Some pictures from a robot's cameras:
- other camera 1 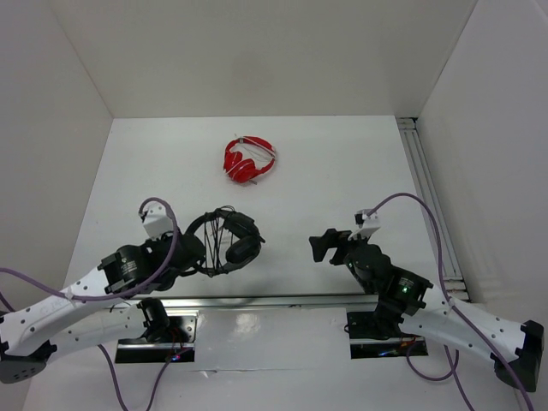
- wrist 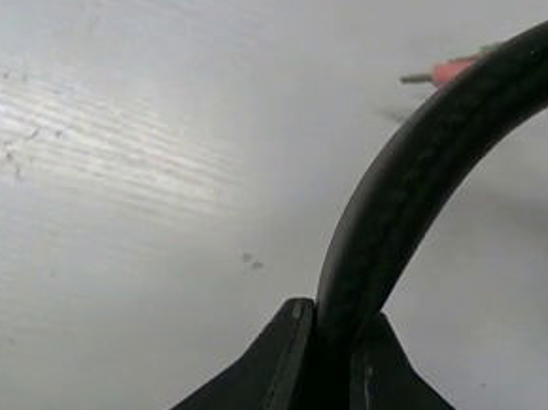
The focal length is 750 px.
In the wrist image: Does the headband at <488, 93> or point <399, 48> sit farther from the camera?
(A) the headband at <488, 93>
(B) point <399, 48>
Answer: (B)
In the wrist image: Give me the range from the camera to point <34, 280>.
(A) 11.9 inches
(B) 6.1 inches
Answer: (A)
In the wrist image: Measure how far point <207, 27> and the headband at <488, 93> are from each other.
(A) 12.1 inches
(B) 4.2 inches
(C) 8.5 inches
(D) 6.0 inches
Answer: (C)
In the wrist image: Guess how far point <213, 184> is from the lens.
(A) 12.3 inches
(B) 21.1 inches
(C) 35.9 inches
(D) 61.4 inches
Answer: (A)
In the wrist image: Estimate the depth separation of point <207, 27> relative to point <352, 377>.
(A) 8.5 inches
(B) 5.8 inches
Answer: (A)
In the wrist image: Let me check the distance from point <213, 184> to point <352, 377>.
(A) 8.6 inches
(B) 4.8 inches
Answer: (A)
